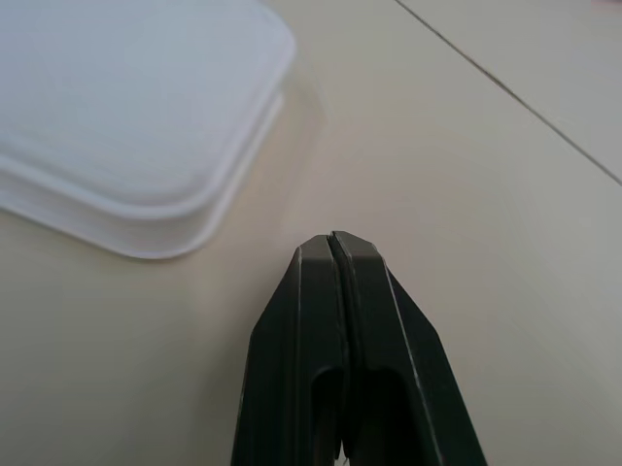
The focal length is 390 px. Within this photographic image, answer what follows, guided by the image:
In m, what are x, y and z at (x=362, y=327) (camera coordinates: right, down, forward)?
(0.009, 0.015, 0.060)

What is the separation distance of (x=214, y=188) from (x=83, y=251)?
0.033 metres

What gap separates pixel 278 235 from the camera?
107 mm

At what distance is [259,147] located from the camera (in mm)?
114

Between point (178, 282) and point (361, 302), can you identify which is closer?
point (361, 302)

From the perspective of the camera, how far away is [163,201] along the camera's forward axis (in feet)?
0.290

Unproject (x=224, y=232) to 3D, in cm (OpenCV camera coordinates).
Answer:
(-2.1, 0.0, 9.9)

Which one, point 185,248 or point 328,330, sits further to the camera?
point 185,248

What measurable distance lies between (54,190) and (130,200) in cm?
1.6

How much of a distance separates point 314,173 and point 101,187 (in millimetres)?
63

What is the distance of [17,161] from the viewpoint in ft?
0.271

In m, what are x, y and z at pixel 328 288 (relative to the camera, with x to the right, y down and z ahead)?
(0.004, 0.010, 0.067)

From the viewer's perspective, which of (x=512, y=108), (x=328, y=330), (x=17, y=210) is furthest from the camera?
(x=512, y=108)

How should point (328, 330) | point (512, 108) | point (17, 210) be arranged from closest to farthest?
1. point (328, 330)
2. point (17, 210)
3. point (512, 108)

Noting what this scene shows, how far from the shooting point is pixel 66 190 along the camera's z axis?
3.32 inches

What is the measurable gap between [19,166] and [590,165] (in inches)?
9.17

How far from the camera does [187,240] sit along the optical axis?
9.2 cm

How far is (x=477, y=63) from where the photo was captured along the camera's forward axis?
8.29 inches

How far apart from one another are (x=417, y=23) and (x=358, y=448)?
0.221 meters

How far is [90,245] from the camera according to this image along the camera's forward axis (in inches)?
3.43

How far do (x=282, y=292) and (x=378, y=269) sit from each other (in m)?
0.018

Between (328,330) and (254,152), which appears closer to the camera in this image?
(328,330)

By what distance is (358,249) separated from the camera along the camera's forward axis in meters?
0.076
